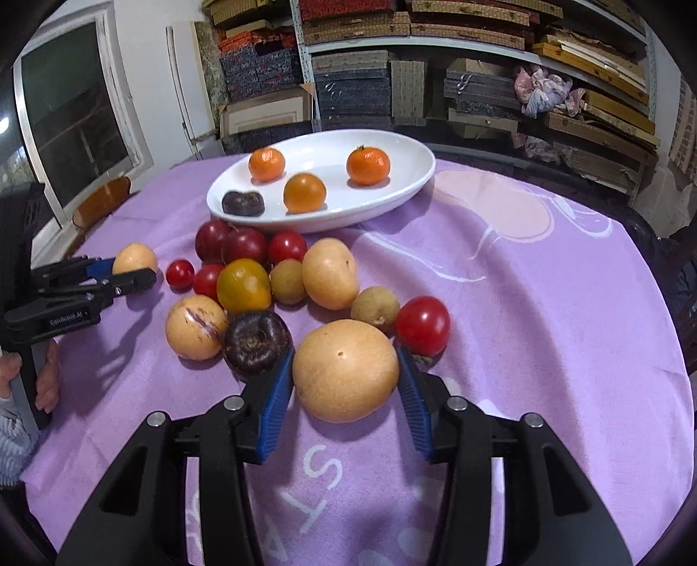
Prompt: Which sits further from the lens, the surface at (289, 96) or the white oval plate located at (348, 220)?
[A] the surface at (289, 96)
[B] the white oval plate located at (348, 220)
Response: A

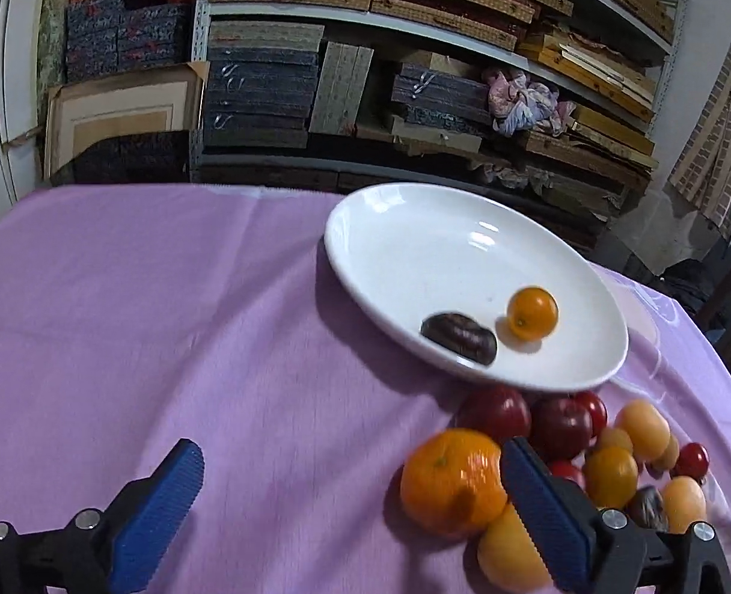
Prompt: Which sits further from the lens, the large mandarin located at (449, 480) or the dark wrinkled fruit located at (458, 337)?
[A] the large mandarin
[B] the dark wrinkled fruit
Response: B

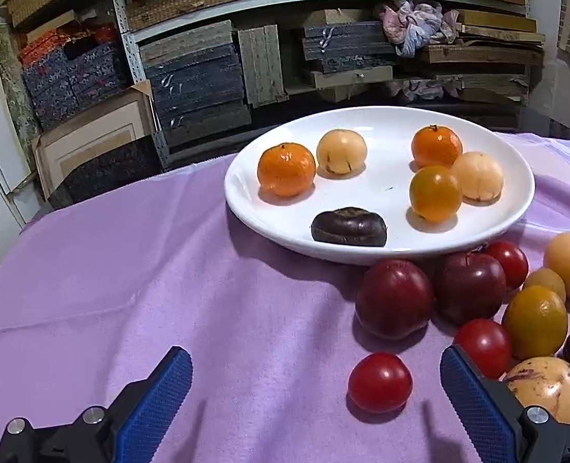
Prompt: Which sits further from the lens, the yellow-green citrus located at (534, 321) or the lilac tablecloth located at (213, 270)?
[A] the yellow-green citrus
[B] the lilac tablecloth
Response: B

